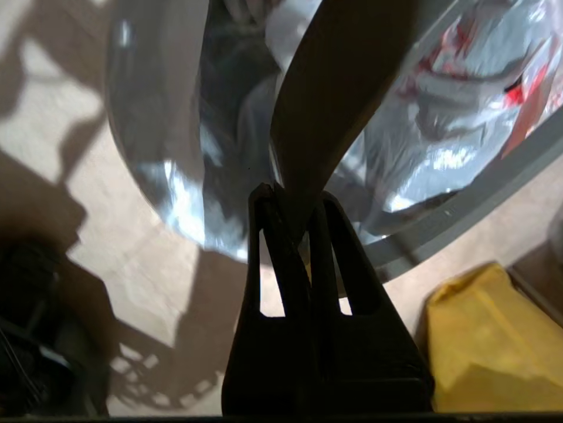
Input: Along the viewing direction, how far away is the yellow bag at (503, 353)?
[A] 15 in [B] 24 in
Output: [B]
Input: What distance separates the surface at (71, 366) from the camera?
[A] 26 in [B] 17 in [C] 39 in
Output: [B]
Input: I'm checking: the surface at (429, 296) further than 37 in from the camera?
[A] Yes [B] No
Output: [B]
